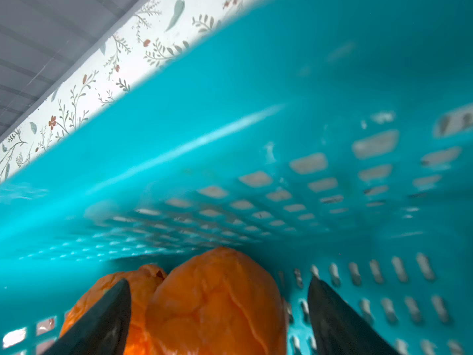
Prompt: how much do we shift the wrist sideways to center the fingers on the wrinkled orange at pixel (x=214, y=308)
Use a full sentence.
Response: The left/right displacement of the wrinkled orange at pixel (x=214, y=308) relative to the tool tip is 4mm to the left.

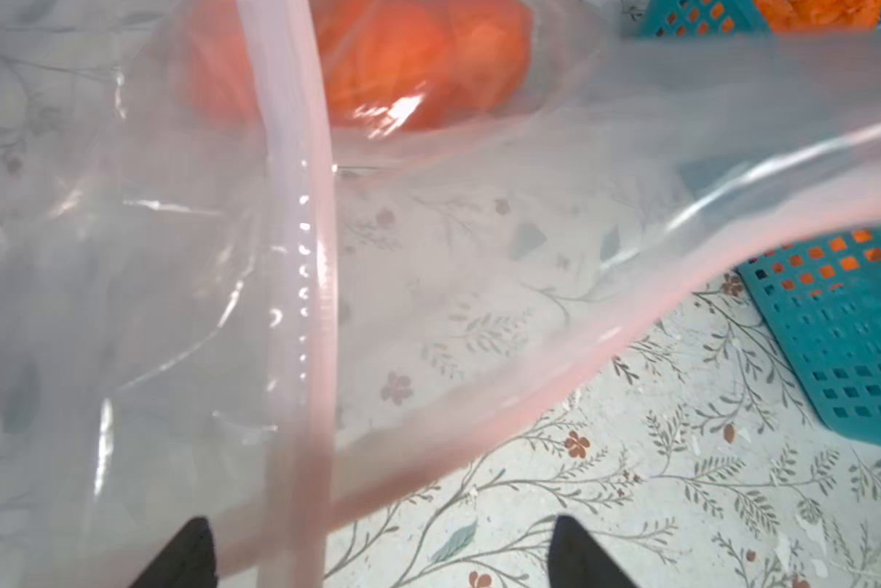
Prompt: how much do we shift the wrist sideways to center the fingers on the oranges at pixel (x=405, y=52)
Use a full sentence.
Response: The left/right displacement of the oranges at pixel (x=405, y=52) relative to the tool tip is 10mm to the right.

